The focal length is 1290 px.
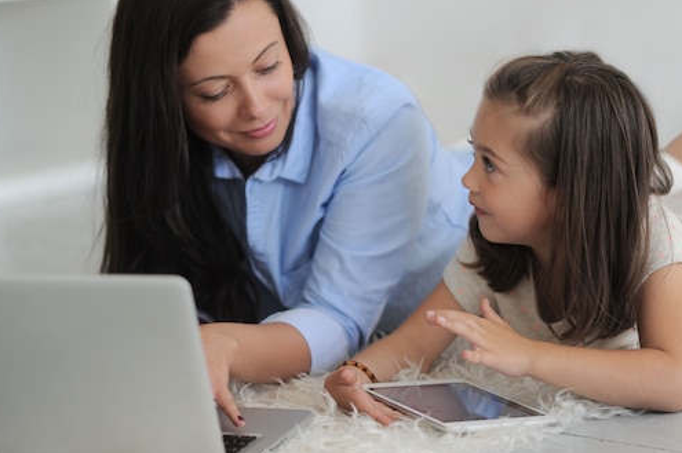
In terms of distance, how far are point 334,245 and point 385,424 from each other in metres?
0.38

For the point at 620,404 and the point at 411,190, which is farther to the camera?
the point at 411,190

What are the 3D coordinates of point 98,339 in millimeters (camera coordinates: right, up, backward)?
(-224, -104, -1194)

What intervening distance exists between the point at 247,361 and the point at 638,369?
47 cm

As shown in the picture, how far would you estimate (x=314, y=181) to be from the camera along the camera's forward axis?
180cm

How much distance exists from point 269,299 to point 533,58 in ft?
1.89

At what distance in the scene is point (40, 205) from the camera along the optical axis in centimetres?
338

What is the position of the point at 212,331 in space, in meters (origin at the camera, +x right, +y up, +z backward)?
(-0.15, -0.13, -1.56)

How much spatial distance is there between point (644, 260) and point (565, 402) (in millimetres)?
189

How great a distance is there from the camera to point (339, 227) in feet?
5.75

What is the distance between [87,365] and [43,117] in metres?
2.63

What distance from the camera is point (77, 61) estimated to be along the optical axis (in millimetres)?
3646

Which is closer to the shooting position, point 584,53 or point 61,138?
point 584,53

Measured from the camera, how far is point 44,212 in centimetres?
329

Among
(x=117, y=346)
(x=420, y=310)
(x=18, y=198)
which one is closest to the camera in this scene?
(x=117, y=346)

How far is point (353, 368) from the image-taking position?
5.04ft

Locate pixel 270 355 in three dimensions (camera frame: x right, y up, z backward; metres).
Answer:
(-0.09, -0.16, -1.62)

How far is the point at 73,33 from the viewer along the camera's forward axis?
144 inches

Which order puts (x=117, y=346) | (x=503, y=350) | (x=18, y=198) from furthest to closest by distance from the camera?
1. (x=18, y=198)
2. (x=503, y=350)
3. (x=117, y=346)

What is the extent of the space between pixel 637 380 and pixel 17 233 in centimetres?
192

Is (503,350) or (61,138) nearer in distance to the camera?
(503,350)

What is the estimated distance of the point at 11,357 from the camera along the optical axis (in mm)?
1233

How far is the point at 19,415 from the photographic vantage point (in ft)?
4.20
